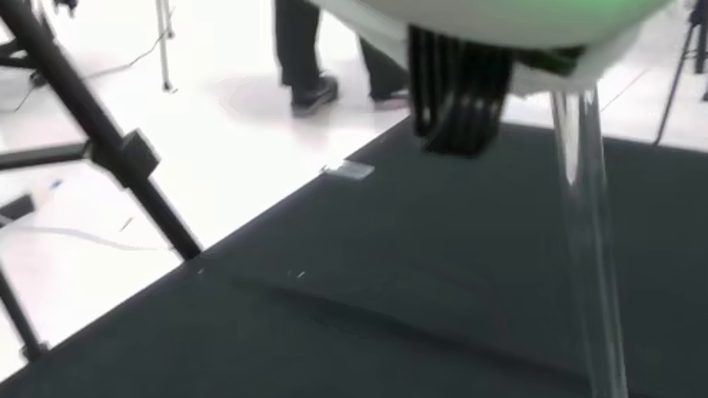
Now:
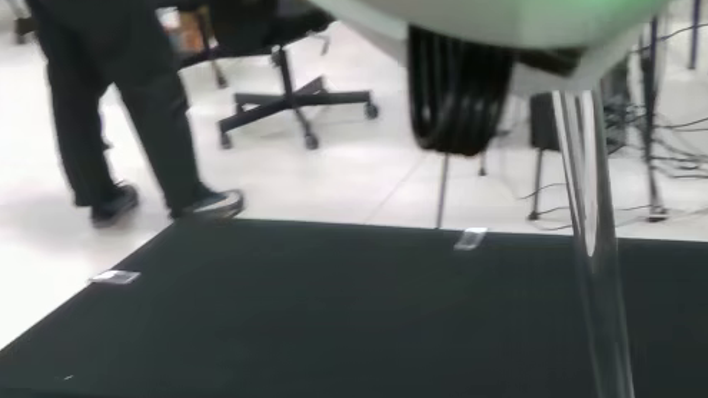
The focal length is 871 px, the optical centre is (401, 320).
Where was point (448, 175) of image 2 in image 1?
[674, 95]
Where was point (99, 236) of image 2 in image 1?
[298, 125]
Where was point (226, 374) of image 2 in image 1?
[473, 296]
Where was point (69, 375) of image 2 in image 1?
[301, 272]
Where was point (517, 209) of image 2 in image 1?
out of view
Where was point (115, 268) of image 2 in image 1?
[347, 158]
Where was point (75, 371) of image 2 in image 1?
[308, 268]
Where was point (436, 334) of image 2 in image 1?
out of view
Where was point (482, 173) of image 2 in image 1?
[706, 99]
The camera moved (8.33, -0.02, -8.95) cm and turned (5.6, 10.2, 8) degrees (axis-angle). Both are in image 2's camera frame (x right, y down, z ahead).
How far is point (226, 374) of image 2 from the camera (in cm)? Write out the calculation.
Match in image 1: (473, 296)
Lens distortion: small
Corrected for the turn = (473, 296) rotated by (-5.6, -10.2, -8) degrees = (320, 382)
Shift in x = 320 - 226 = 94 px
Pixels from centre = 320 - 401 = -81 px
Depth = (focal length · move right - pixels from centre · move ahead) / shift = (871 · 8.33 - (-81) · (-8.95)) / 94 = (7255.43 - 724.95) / 94 = 6530.48 / 94 = 69.5 cm
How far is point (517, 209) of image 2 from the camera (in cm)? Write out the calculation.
Match in image 1: out of view, so can't triangulate
Depth by eye ≈ 270.3 cm
